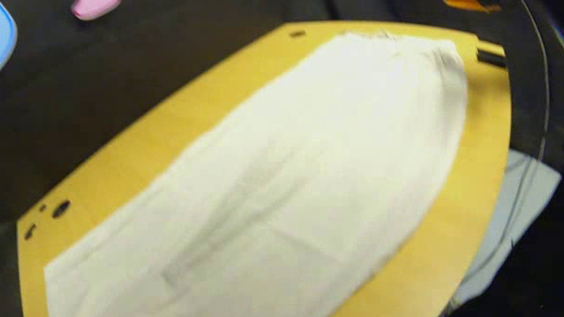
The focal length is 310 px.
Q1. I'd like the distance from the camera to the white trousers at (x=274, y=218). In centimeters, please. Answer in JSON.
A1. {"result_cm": 30.6}

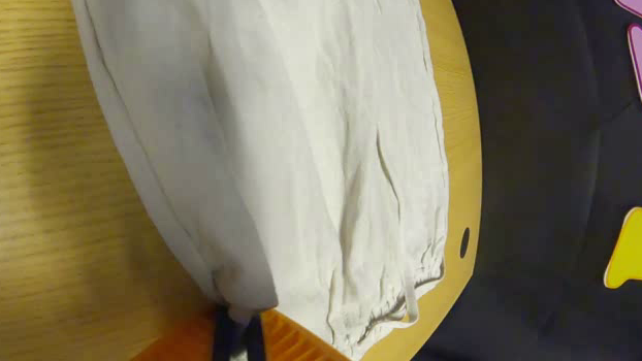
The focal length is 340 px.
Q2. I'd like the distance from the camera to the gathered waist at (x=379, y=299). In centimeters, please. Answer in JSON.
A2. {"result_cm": 23.7}

